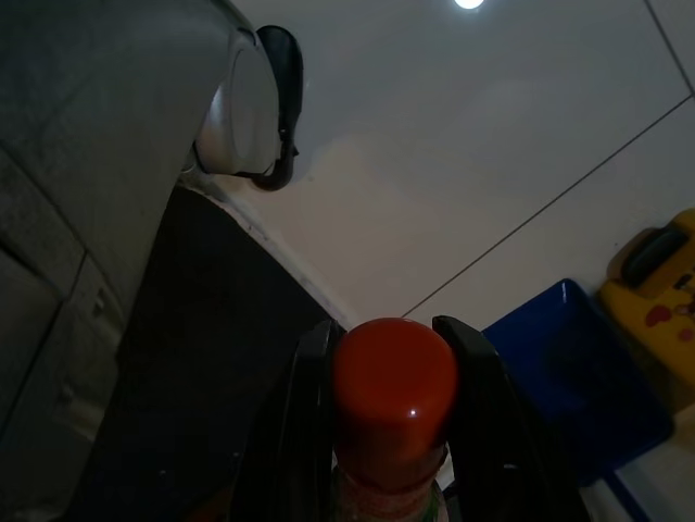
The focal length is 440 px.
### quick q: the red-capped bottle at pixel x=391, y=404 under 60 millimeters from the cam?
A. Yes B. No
B

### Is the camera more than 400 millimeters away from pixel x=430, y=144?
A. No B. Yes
B

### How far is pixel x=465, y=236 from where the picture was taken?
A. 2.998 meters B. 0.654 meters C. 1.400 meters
B

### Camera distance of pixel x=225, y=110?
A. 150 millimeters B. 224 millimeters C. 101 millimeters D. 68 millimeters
B

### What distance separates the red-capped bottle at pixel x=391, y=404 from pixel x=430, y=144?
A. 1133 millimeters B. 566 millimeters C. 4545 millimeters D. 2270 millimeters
B

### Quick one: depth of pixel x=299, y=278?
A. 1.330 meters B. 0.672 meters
B

